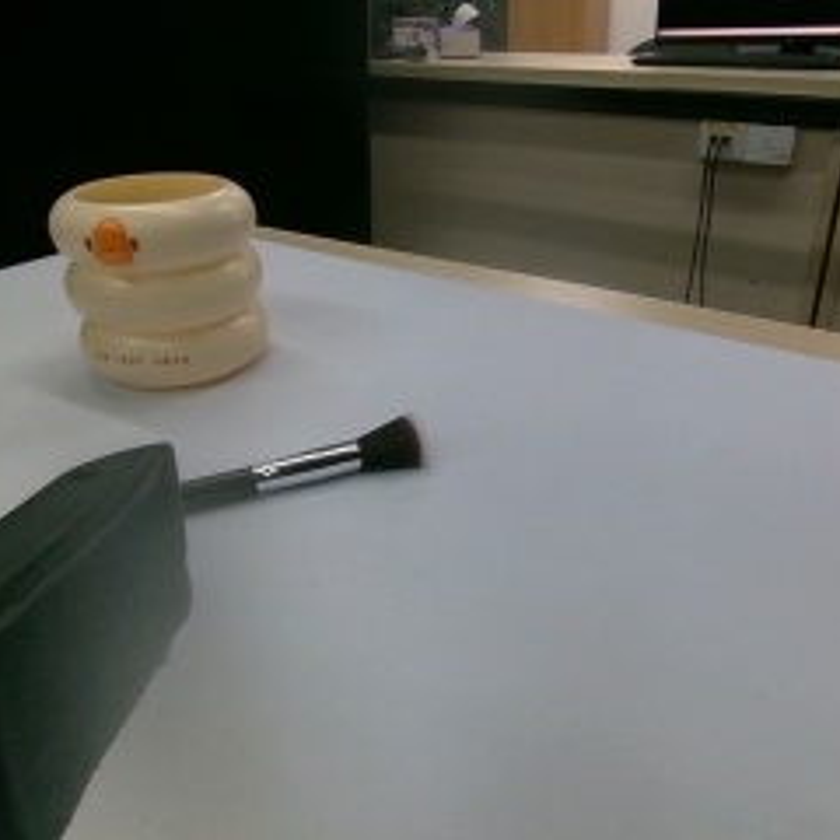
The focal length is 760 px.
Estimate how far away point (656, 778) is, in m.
0.20
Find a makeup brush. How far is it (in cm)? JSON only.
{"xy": [386, 446], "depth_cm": 33.8}
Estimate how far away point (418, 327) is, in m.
0.49
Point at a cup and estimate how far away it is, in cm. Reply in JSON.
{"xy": [152, 229], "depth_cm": 36.6}
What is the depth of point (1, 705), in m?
0.06
